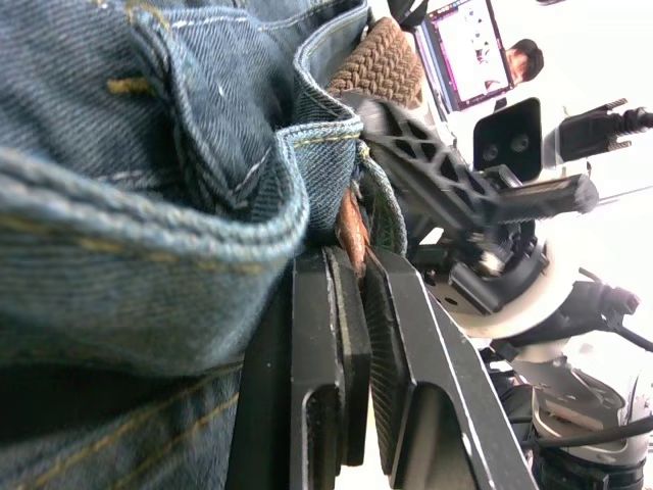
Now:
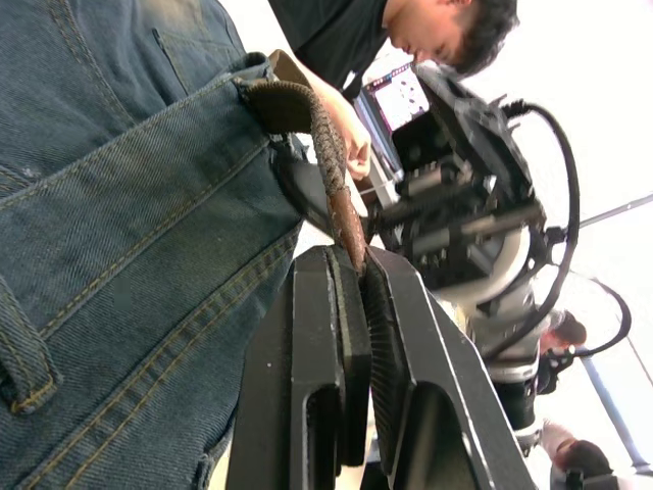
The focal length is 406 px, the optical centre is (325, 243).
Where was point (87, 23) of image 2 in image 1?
out of view
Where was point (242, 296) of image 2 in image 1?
hidden
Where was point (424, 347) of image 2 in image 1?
on the gripper
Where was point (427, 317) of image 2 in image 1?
on the gripper
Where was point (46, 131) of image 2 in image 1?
out of view
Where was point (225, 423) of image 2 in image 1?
hidden
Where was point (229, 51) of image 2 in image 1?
out of view
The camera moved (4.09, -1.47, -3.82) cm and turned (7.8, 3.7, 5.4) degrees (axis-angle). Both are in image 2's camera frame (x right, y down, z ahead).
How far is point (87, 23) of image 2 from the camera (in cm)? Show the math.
In image 1: out of view, so can't triangulate
Estimated depth: about 18.9 cm
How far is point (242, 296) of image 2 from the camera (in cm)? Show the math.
In image 1: hidden, so can't triangulate
Estimated depth: about 20.6 cm
